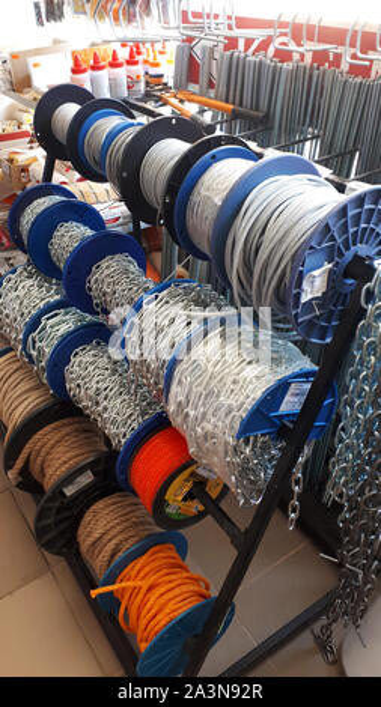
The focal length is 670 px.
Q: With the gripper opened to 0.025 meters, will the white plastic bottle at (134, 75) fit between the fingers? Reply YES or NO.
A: NO
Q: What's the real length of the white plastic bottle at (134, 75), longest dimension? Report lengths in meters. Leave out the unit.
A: 0.16
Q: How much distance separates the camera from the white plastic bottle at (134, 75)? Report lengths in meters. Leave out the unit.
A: 2.13
